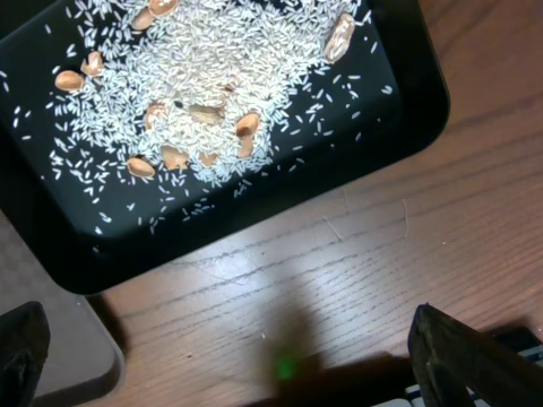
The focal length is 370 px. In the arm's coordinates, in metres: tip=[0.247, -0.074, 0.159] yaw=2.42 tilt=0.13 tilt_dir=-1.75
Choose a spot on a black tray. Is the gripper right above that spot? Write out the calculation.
Black tray: at (89, 261)
Going straight down, the gripper lands at: (242, 177)
Offset right in the image ~ -0.117 m
Offset up in the image ~ -0.070 m
Image right, in the arm's axes = (cos(yaw), sin(yaw)) = (cos(2.42), sin(2.42)) = (-0.751, 0.661)
Image up, in the arm's axes = (-sin(yaw), cos(yaw)) = (-0.661, -0.751)
Move = offset right * image right + offset up * image up = -0.117 * (-0.751, 0.661) + (-0.070) * (-0.661, -0.751) = (0.134, -0.025) m
Goal = tip + move = (0.247, -0.074) + (0.134, -0.025) = (0.381, -0.099) m
Length of the move = sqrt(0.134**2 + (-0.025)**2) = 0.136 m
Lined up (within 0.02 m)? 0.136 >= 0.02, so no
